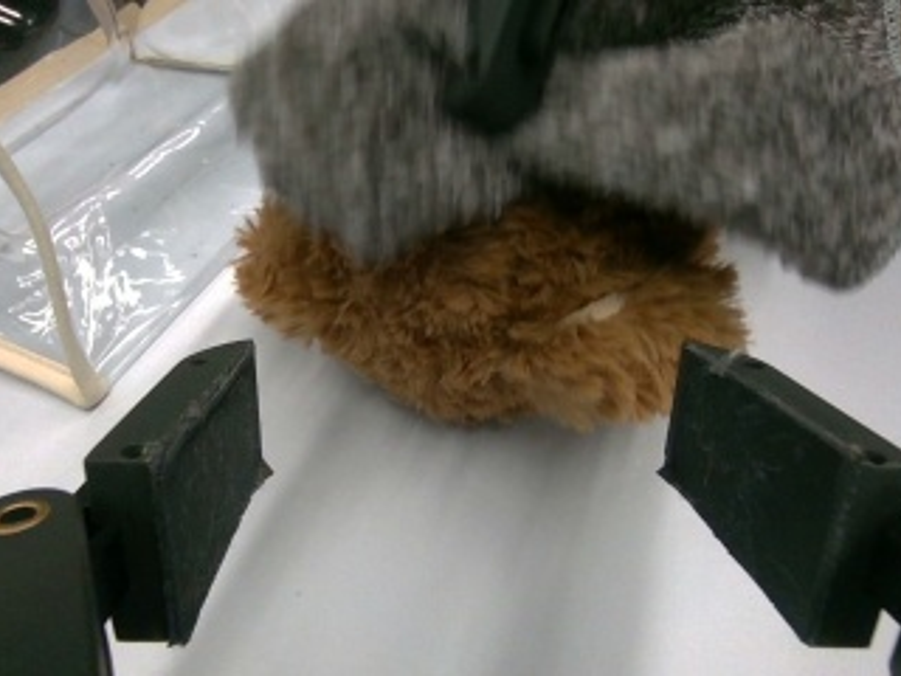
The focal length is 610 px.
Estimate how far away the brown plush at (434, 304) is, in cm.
17.9
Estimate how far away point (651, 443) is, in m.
0.207
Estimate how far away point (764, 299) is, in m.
0.243
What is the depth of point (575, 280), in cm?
15.7
